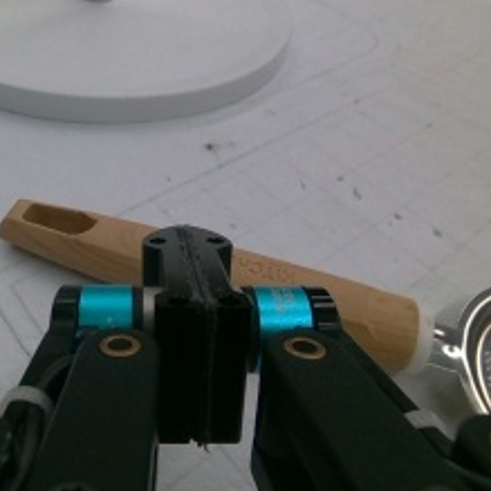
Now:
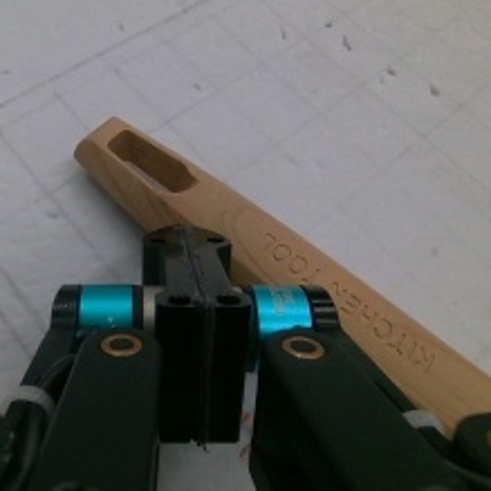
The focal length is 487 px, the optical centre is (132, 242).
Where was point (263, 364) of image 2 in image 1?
on the gripper
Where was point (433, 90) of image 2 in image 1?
[436, 232]
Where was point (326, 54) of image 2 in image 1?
[340, 202]
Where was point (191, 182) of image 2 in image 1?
hidden
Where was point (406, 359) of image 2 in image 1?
hidden
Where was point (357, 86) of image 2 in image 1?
[369, 227]
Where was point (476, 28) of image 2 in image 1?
[467, 182]
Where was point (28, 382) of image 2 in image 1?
on the gripper
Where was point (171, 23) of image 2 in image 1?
[208, 176]
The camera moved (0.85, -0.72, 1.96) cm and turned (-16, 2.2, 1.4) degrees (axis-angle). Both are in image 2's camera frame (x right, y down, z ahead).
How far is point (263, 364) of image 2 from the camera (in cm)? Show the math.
In image 1: it moves with the camera, so can't triangulate
Depth ≈ 7.0 cm
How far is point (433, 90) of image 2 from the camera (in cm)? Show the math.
In image 1: (436, 232)
Lens distortion: small
Corrected for the turn = (436, 232) rotated by (16, -2.2, -1.4) degrees = (422, 86)
Disparity in x = 422 - 433 = -11 px
Pixels from centre = 422 - 132 = 290 px
Depth = (focal length * move right - pixels from centre * move ahead) / disparity = (487 * 0.85 - 290 * 1.96) / (-11) = (413.95 - 568.4) / (-11) = -154.45 / (-11) = 14.0 cm
